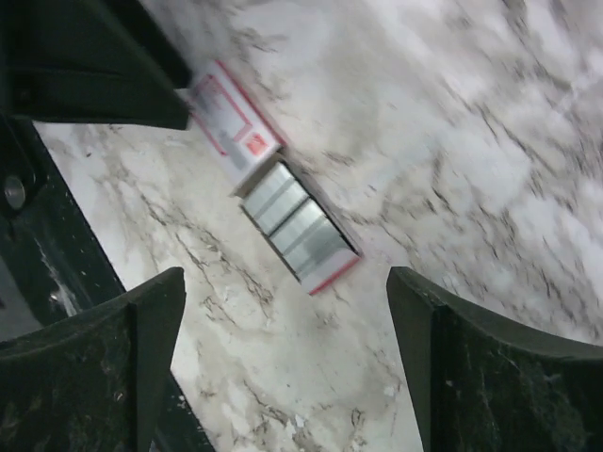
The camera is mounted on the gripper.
Q1. Tell me the distance from the viewpoint to the small white cardboard staple box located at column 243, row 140. Use centimeters.
A1. 21.2 centimetres

Q2. left or right to line up w/ the small white cardboard staple box?
A2. left

